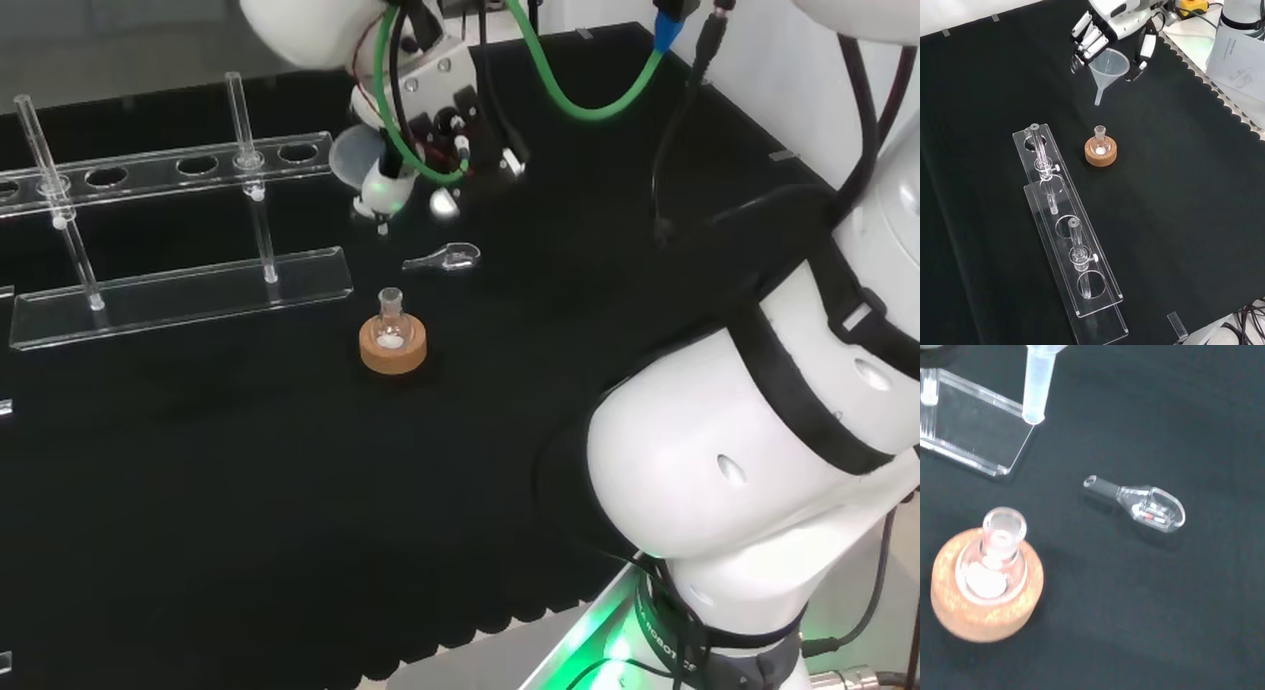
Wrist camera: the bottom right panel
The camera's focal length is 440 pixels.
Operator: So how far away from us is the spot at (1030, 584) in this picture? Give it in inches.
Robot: 12.3 in
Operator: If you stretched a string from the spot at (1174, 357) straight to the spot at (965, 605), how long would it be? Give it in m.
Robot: 0.507 m
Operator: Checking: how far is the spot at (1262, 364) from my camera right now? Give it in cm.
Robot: 73.2 cm
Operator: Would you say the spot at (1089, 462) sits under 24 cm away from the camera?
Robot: no
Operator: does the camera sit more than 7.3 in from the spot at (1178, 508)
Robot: yes
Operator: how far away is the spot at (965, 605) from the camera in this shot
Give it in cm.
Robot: 28.9 cm
